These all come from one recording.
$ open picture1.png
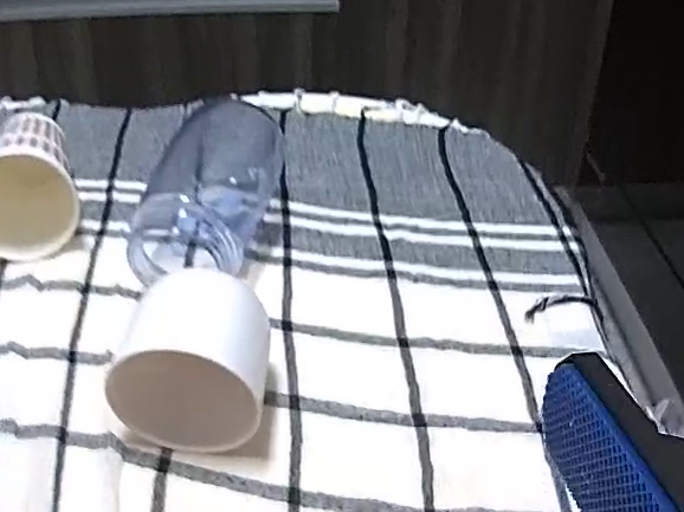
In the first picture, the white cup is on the left.
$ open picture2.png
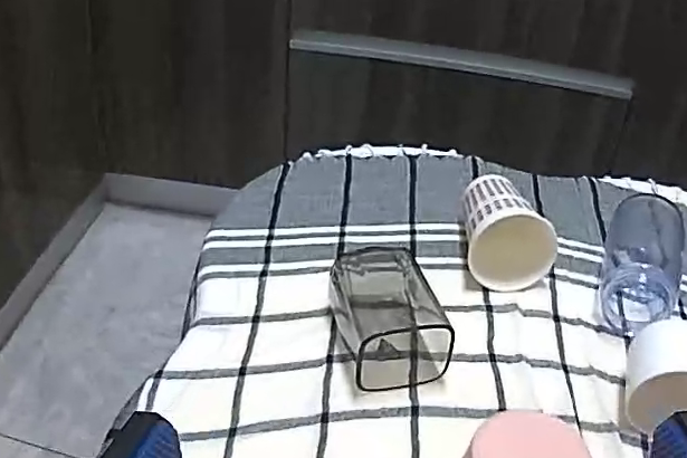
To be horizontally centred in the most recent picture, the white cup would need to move left.
